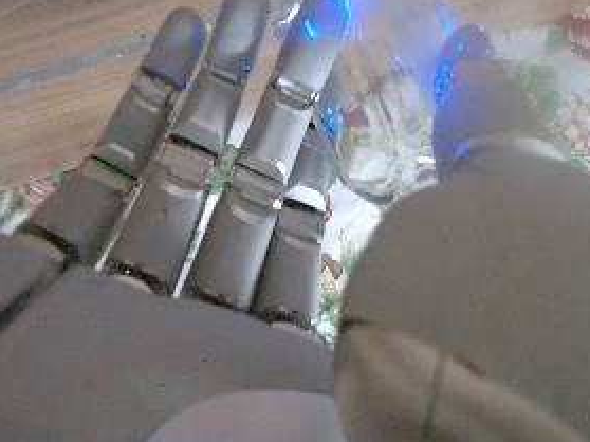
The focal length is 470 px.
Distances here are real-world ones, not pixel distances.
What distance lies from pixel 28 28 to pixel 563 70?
1.691 ft

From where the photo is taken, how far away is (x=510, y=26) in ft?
1.557

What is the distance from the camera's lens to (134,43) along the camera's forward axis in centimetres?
24.3

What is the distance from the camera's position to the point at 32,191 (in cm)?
51.2

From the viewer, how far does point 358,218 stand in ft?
1.673

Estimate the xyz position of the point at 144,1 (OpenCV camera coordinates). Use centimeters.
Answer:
(-6.8, -9.2, 20.5)

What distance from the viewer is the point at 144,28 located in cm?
22.9

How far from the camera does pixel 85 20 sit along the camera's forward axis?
20.4cm

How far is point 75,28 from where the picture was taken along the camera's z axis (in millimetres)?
208

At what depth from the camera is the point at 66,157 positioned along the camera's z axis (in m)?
0.442

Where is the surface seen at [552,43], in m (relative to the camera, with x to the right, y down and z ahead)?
(0.277, -0.179, 0.510)
